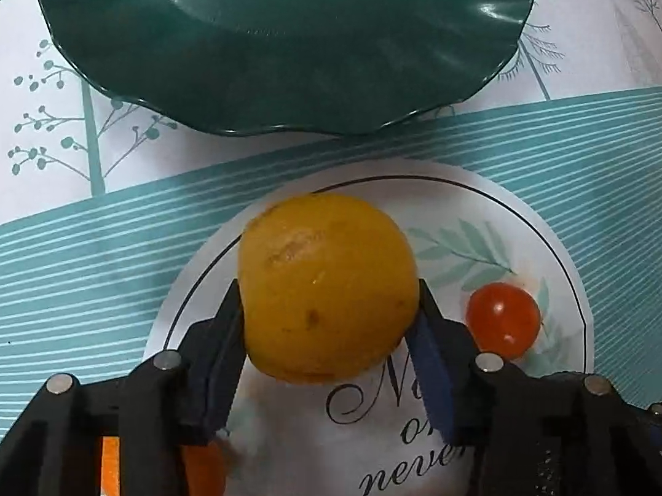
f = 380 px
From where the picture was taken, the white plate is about 118 mm away.
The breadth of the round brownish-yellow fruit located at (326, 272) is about 47 mm.
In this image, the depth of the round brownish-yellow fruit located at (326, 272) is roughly 89 mm.
